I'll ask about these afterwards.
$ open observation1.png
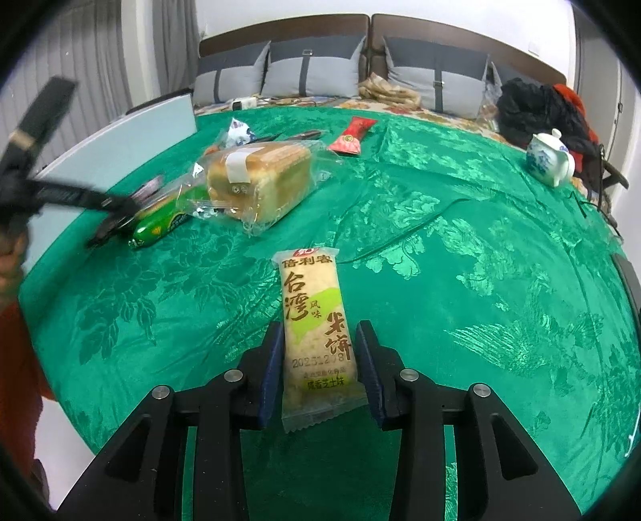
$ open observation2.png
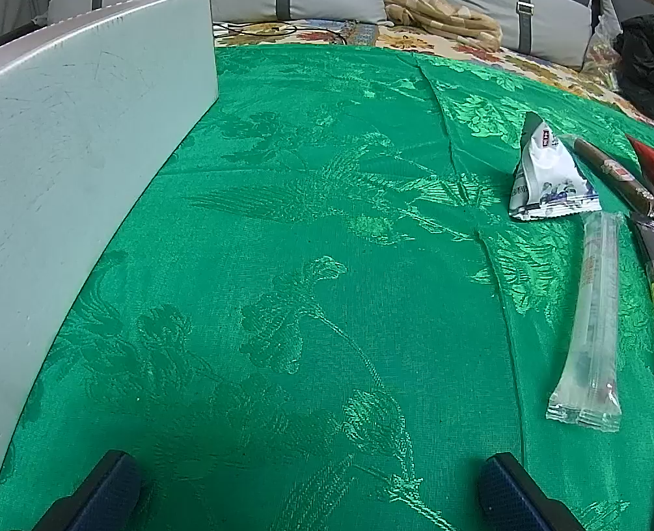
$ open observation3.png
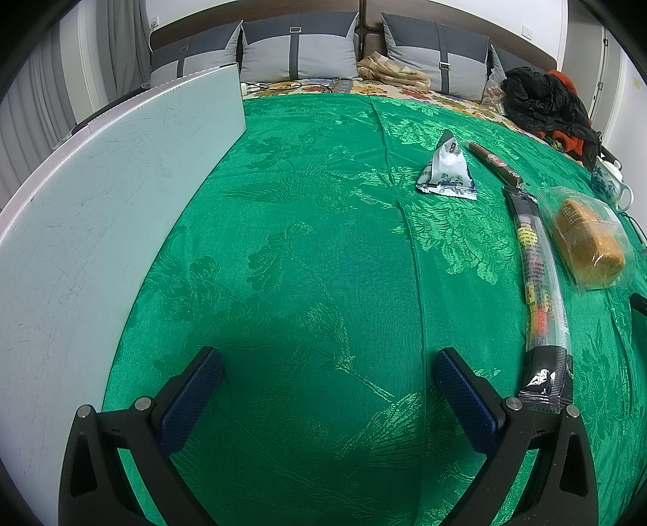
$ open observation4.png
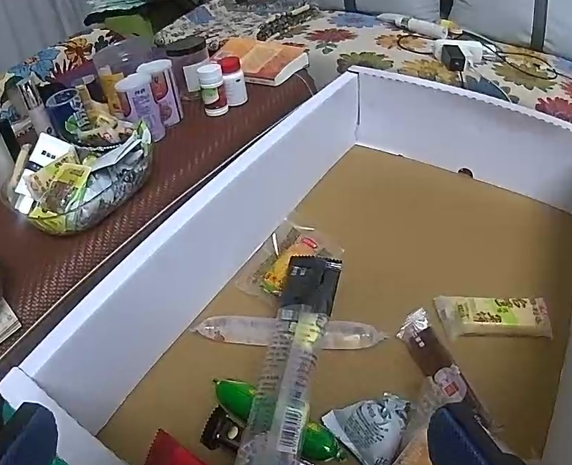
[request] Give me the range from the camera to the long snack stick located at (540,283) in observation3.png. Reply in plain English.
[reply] It's 12.3 centimeters away.
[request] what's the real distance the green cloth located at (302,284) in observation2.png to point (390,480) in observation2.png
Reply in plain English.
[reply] Just about 8.1 centimeters.
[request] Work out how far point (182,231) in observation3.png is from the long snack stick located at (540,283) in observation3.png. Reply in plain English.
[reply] Somewhere around 26.1 centimeters.
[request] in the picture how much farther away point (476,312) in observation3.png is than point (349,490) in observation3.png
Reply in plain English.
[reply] 4.9 centimeters, approximately.
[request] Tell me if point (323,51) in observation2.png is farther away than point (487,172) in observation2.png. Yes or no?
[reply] yes
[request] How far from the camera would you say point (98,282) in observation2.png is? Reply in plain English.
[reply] Around 15.5 centimeters.
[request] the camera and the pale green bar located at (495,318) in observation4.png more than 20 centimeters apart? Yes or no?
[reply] yes
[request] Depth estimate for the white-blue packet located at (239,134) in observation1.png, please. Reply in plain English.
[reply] Maybe 30.4 centimeters.
